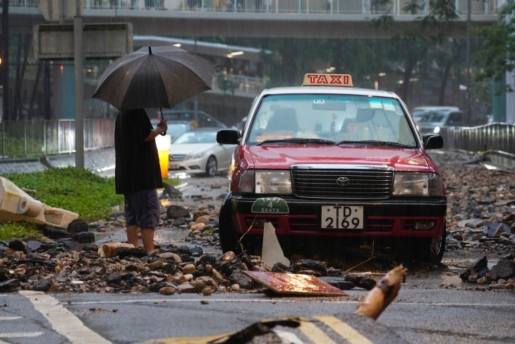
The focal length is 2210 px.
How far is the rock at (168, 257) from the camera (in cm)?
1764.0
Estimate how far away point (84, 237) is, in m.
22.377
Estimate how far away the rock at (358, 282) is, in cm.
1642.4
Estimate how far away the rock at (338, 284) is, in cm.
1615.9
